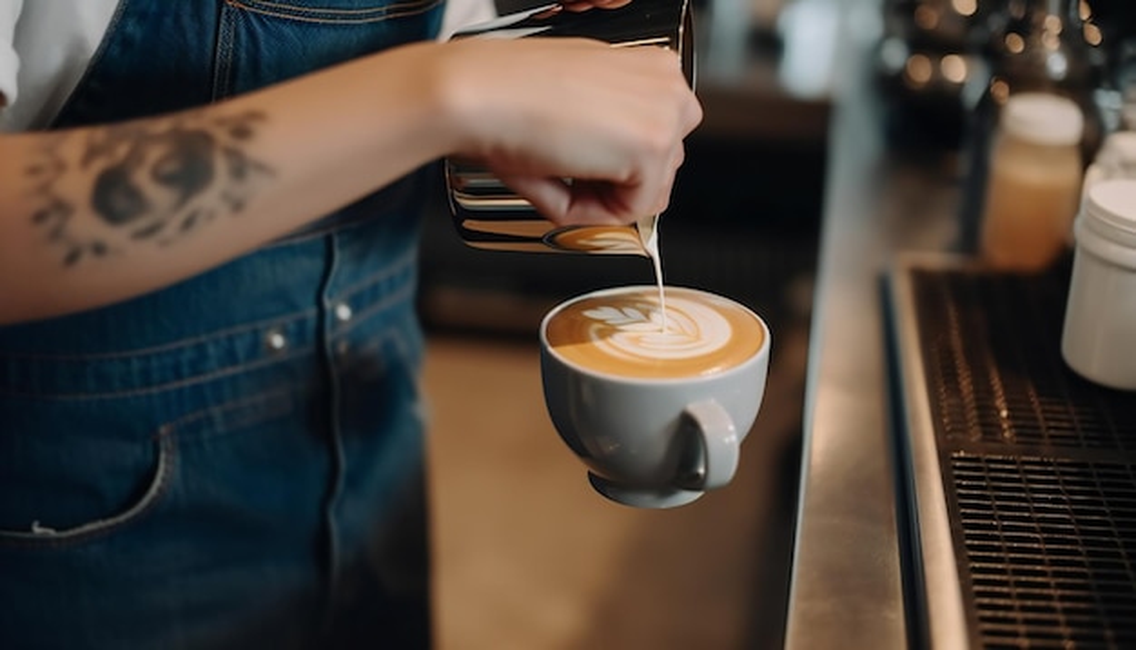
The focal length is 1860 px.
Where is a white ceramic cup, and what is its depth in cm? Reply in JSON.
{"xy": [654, 389], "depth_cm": 86.8}
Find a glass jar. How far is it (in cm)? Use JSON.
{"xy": [1033, 182], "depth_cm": 125.1}
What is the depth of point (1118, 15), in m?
1.261
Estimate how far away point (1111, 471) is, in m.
0.966
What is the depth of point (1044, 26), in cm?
130.6
